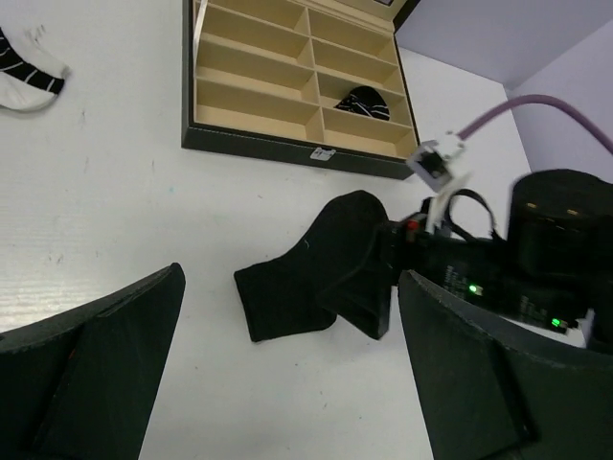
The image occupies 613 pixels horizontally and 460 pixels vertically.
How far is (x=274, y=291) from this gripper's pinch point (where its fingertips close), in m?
0.28

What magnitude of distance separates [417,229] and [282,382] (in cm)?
22.4

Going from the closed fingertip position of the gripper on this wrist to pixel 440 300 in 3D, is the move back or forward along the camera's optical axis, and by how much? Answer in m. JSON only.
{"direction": "back", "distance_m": 0.042}

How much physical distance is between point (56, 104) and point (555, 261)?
471 mm

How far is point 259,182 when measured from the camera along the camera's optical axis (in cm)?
46.7

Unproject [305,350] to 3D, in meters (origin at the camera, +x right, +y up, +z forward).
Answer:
(0.000, -0.133, 0.423)

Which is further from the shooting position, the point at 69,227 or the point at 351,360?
the point at 351,360

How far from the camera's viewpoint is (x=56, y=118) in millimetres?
383

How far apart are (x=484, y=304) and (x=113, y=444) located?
0.27 meters

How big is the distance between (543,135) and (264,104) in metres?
0.65

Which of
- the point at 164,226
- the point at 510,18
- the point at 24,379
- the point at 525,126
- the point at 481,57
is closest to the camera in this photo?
the point at 24,379

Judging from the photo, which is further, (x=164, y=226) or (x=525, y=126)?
(x=525, y=126)

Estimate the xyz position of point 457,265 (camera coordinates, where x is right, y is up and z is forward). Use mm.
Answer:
(121, -27, 297)

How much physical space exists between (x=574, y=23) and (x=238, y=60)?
0.66 m

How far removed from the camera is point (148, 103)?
1.425 ft

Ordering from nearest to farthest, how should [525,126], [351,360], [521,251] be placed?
[521,251]
[351,360]
[525,126]

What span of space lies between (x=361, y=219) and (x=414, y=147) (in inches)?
6.00

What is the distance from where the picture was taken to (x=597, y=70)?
0.71m

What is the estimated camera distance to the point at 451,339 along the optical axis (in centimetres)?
9.6

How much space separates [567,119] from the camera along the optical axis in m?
0.75

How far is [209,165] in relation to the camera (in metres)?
0.44

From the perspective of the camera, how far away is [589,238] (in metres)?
0.22

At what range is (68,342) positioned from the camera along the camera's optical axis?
0.258 ft

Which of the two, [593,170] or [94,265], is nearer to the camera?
[94,265]

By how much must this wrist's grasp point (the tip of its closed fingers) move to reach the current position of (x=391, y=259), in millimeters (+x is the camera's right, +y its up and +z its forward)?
(73, -3, 141)

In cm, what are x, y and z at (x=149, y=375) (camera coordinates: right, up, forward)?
(-5.0, -4.6, 11.9)

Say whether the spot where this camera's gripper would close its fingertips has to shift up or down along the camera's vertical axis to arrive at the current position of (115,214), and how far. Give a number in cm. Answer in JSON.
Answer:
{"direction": "up", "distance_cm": 3.6}
